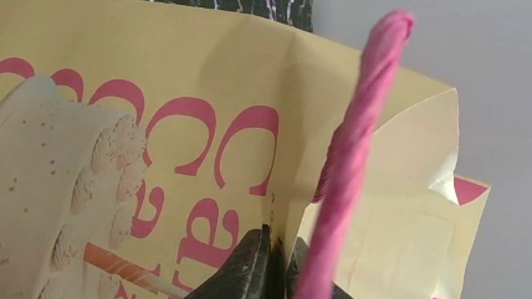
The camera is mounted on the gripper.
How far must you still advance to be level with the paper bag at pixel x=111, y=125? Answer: approx. 4.9 centimetres
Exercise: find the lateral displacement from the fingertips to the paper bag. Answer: 5.7 centimetres left
